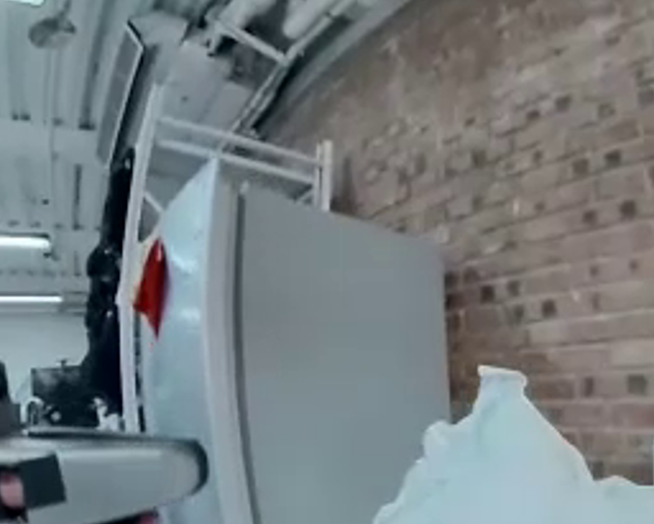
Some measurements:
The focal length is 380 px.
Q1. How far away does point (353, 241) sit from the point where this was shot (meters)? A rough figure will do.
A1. Roughly 0.76 m.

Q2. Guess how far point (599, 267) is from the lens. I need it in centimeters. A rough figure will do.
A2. About 62 cm from the camera.

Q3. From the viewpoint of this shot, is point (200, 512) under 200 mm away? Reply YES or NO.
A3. NO.

